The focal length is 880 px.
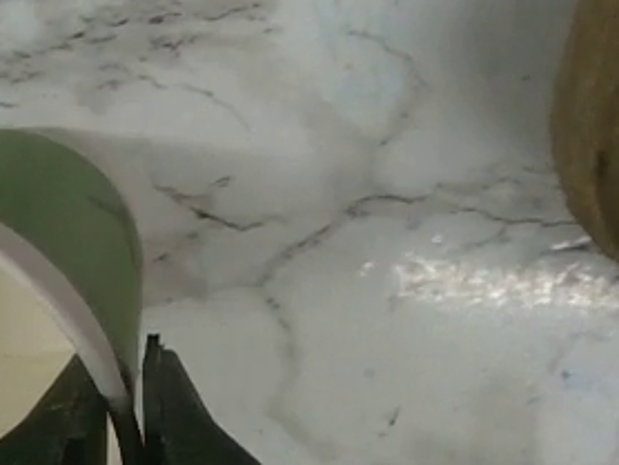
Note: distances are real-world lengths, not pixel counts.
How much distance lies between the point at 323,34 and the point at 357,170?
0.111 feet

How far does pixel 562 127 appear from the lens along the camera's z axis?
169 mm

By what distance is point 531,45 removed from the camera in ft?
0.708

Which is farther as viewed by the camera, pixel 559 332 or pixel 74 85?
pixel 559 332

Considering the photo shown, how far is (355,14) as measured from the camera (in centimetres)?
21.2

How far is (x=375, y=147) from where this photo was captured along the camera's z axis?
0.220m

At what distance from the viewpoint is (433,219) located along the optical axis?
22.6 centimetres

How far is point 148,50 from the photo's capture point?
21.1cm

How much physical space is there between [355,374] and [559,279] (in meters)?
0.056

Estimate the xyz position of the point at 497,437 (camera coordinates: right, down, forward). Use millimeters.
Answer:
(49, 55, 242)

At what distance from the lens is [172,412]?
0.359ft

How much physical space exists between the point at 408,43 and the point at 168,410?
13.0cm

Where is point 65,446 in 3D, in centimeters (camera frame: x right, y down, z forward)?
(-2.8, 2.4, 9.6)

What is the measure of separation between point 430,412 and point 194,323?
0.067 m

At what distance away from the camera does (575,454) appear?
24.4 centimetres

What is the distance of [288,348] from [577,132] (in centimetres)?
10.1

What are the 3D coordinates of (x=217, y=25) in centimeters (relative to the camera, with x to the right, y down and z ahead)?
(-2.3, -5.0, 21.1)

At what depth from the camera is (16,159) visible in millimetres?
196

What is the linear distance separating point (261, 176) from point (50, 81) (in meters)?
0.058
